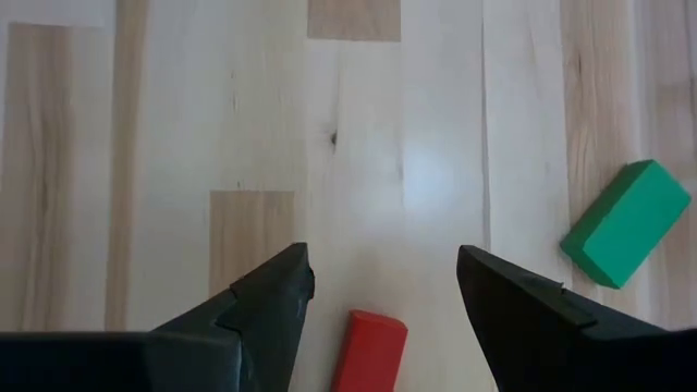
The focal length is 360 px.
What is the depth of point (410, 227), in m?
0.169
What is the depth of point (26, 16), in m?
0.155
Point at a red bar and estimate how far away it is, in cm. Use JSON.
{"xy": [370, 347], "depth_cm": 14.9}
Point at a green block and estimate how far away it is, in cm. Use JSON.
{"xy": [627, 222], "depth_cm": 16.7}
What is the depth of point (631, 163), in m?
0.184
